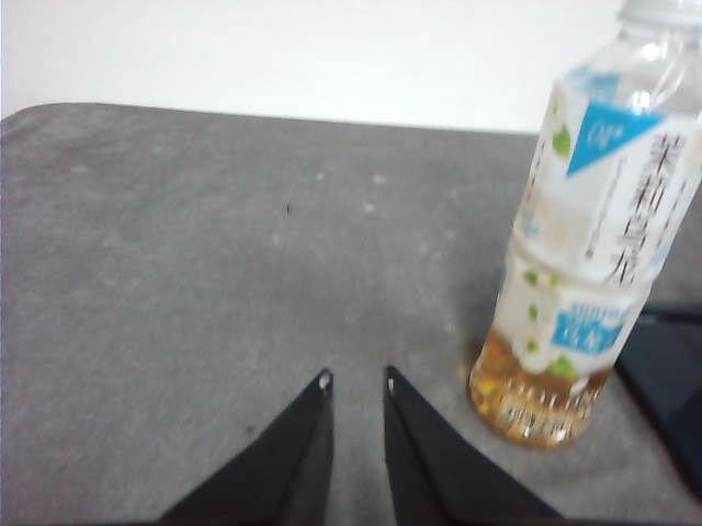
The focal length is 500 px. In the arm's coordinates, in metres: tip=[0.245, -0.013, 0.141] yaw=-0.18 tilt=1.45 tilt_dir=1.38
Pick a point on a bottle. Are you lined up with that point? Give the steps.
Bottle: at (612, 181)
Where the gripper would land if lowered vertically: below the image
Error right in the image: about 0.089 m
Error up in the image: about 0.081 m
Image right, in the arm's axes = (cos(yaw), sin(yaw)) = (cos(-0.18), sin(-0.18)) = (0.984, -0.179)
Image up, in the arm's axes = (-sin(yaw), cos(yaw)) = (0.179, 0.984)
Move = error right * image right + error up * image up = 0.089 * (0.984, -0.179) + 0.081 * (0.179, 0.984) = (0.102, 0.064) m
New position = tip + move = (0.245, -0.013) + (0.102, 0.064) = (0.347, 0.051) m
Distance to move = sqrt(0.102^2 + 0.064^2) = 0.120 m
Lined up (within 0.02 m)? 0.120 >= 0.02, so no
